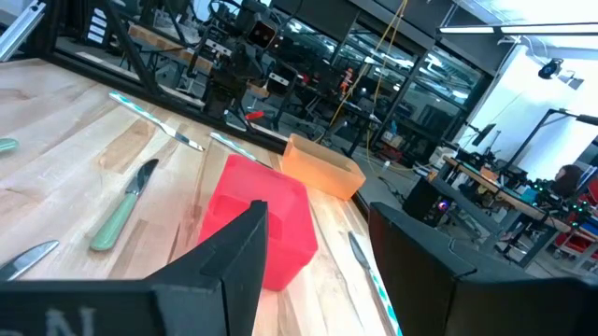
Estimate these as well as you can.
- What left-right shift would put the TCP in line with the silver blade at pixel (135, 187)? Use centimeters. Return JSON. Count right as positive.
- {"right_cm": -21.5}
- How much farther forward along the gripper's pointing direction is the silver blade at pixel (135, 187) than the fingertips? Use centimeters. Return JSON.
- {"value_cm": 25.2}
